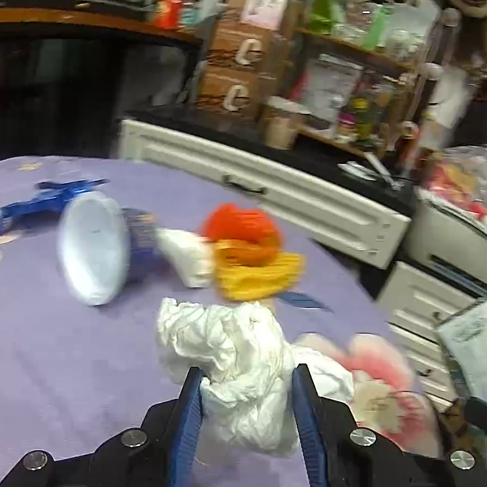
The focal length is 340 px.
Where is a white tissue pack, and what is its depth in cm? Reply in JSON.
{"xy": [189, 256], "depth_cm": 29.4}
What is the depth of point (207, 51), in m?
0.876
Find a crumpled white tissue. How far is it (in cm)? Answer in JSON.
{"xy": [243, 360], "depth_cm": 12.0}
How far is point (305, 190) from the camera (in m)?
0.761
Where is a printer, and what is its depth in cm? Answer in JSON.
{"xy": [479, 251], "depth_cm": 64.8}
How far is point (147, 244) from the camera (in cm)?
25.4
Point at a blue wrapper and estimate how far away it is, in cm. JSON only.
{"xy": [52, 202], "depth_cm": 31.2}
